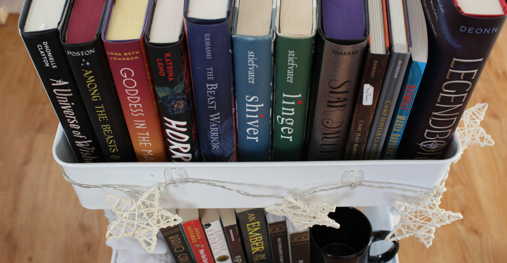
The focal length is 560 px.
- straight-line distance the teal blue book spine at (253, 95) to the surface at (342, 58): 86 millimeters.
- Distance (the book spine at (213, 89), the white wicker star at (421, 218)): 238 millimeters.
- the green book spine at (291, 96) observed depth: 498 millimeters.
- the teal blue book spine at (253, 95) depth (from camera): 495 millimeters.
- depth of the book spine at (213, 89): 486 millimeters.
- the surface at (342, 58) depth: 462 millimeters.
